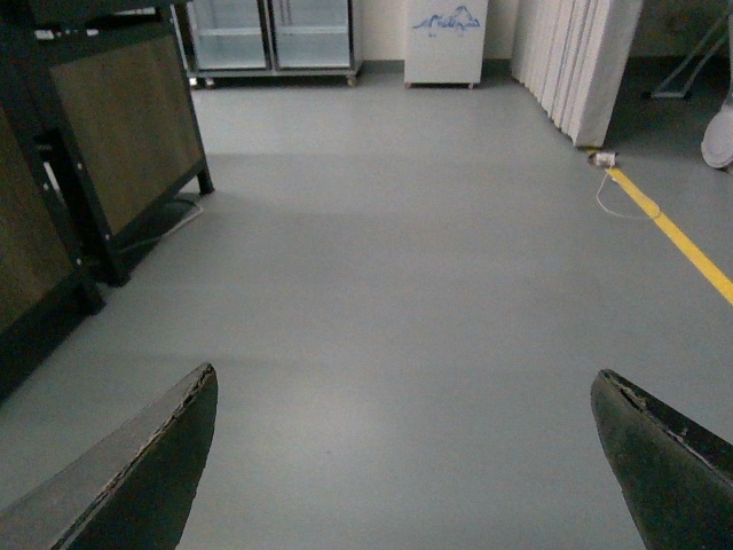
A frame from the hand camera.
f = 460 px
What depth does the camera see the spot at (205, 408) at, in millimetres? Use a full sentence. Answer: From the viewpoint of this photo, the spot at (205, 408) is 91 mm away.
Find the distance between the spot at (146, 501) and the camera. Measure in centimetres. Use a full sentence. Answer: The camera is separated from the spot at (146, 501) by 7.3 cm.
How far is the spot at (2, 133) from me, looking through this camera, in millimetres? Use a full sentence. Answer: The spot at (2, 133) is at a depth of 890 mm.
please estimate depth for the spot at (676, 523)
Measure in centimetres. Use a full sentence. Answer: In this image, the depth of the spot at (676, 523) is roughly 7.6 cm.
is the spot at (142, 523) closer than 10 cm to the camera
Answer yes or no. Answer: Yes
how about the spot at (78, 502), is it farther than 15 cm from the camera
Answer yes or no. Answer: No
